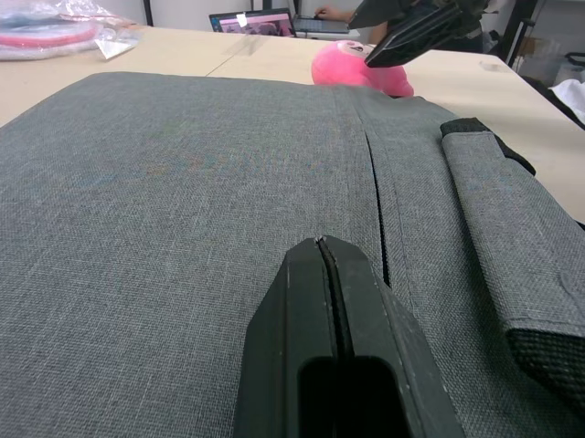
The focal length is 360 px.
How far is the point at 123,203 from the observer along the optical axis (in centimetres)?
12.6

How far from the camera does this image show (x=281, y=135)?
173 millimetres

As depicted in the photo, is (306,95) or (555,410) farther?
(306,95)

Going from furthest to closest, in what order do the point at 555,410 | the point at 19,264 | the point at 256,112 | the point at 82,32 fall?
the point at 82,32
the point at 256,112
the point at 19,264
the point at 555,410

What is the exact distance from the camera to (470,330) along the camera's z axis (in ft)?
0.287

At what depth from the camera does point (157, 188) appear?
0.430ft

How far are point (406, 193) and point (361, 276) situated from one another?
71 millimetres

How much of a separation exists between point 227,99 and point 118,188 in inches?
4.10

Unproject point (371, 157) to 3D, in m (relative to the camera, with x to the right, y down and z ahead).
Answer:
(0.036, -0.026, 0.157)

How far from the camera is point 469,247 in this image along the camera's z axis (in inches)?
4.34

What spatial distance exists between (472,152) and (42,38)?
533mm

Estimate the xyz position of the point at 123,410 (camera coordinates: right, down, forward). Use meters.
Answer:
(-0.034, 0.040, 0.074)

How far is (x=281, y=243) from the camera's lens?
0.361 ft

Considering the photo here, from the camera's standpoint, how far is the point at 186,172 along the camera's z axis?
14.0cm

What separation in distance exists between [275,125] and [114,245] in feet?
0.336

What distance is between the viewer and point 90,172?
14.1 centimetres

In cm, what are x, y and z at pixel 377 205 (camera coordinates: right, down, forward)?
(3.1, -0.4, 12.6)

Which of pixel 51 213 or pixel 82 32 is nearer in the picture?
pixel 51 213

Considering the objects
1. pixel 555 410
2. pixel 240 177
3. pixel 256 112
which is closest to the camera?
pixel 555 410

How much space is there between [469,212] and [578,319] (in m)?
0.048

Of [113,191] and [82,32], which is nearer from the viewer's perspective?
[113,191]

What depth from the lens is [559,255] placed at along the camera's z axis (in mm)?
93

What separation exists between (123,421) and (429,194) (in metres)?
0.116
